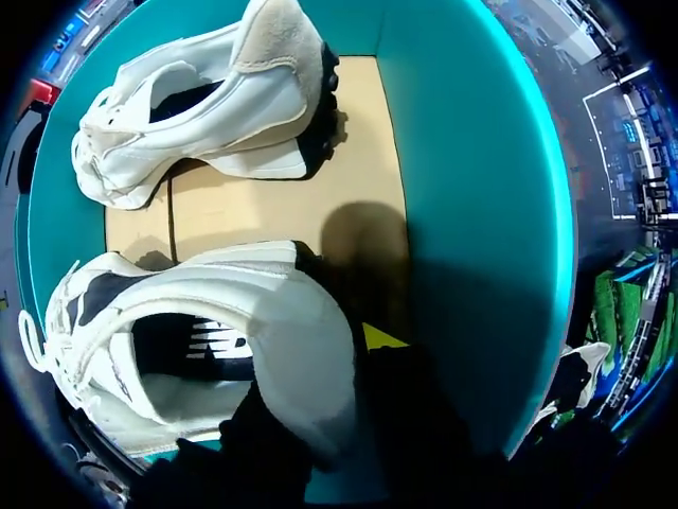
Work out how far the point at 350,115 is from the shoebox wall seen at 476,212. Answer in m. 0.136
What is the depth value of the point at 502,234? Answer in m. 0.063
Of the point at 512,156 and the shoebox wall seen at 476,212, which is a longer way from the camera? shoebox wall seen at 476,212
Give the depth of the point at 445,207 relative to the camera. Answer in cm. 10.5
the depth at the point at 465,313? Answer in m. 0.092
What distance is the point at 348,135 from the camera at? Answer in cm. 16.6
